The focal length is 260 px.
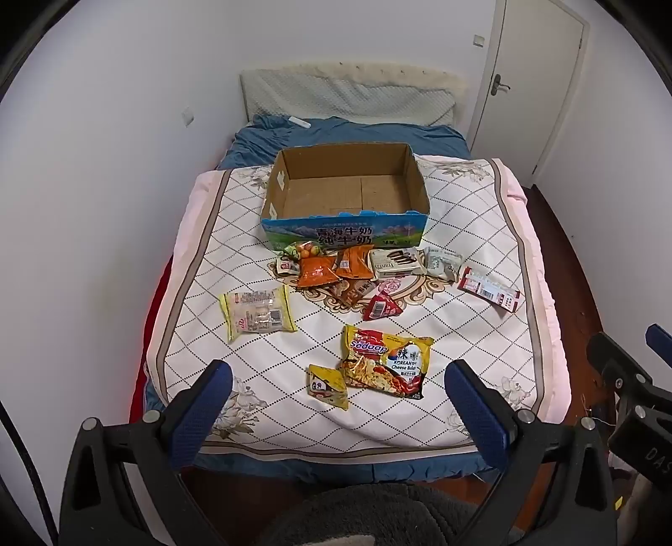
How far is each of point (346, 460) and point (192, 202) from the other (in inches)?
28.80

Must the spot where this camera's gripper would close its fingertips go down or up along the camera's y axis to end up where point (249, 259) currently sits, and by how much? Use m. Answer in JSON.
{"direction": "up", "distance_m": 0.090}

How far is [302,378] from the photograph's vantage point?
1.353 ft

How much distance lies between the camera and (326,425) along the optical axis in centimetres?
38.9

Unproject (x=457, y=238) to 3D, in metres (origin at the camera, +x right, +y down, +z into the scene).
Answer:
(0.279, -0.108, 0.538)

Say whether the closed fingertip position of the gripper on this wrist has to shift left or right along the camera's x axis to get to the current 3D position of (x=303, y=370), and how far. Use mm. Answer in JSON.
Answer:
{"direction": "left", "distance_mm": 53}

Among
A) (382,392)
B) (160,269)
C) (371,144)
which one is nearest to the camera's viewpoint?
(382,392)

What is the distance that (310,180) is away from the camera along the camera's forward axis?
0.682 metres

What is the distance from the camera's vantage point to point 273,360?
1.383 feet

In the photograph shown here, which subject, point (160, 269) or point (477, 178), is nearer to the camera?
point (477, 178)

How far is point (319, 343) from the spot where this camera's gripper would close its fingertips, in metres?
0.319

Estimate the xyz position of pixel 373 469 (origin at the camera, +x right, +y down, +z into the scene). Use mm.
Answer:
(71, 338, 383)

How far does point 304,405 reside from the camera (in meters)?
0.394

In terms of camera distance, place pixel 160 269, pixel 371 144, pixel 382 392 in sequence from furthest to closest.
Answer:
pixel 160 269 > pixel 371 144 > pixel 382 392

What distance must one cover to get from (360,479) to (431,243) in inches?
20.22

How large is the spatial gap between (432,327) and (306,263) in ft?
0.884

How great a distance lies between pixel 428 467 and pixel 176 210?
1.202 meters

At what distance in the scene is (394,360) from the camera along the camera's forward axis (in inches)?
16.27

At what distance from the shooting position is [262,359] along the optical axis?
420 millimetres

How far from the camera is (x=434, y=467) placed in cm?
38.2

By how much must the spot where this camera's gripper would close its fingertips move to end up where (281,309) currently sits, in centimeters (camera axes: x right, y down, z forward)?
(-9.7, 0.9, 33.2)

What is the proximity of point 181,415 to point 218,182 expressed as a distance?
2.439ft

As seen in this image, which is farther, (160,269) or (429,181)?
(160,269)

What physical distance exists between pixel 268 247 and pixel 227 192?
258 mm

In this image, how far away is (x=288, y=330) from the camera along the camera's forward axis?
1.470ft

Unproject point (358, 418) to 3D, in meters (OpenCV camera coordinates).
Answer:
(0.038, 0.218, 0.385)
